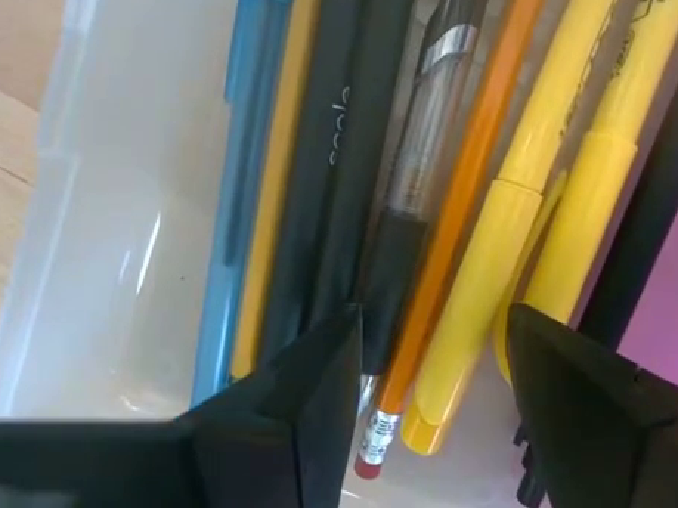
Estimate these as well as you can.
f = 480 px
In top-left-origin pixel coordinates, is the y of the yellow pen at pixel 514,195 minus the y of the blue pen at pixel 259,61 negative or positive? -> positive
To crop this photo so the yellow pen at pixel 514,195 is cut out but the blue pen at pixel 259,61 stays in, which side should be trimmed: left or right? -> right
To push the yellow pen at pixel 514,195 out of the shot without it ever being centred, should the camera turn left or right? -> left
